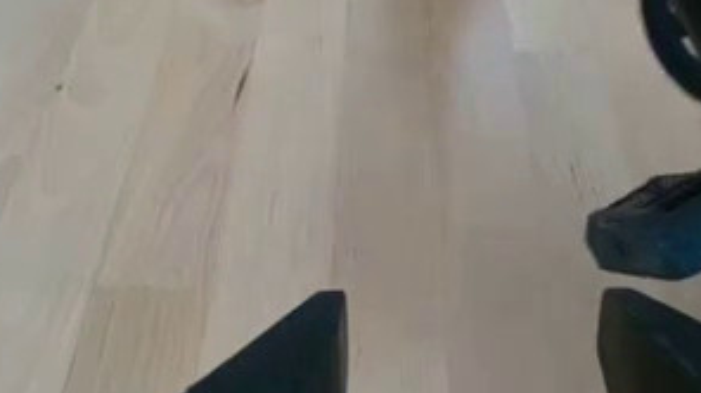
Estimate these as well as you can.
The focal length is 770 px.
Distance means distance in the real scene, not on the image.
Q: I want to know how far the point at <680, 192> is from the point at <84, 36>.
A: 31.4 centimetres
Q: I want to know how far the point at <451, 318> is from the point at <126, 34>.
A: 23.7 centimetres
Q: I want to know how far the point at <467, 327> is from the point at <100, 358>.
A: 13.7 centimetres
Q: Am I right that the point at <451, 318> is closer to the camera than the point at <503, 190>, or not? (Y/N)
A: Y
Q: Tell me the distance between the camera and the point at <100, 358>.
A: 28.4 centimetres
